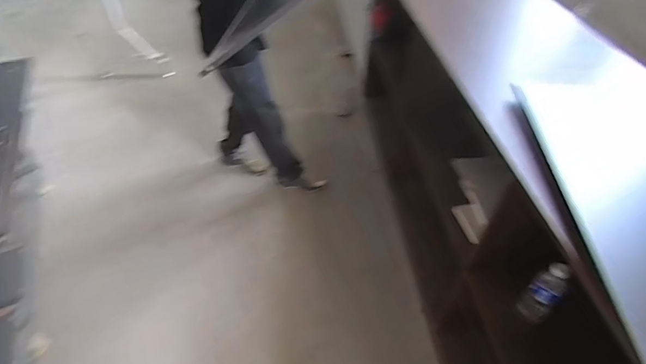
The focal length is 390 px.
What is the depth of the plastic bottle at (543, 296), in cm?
95.5
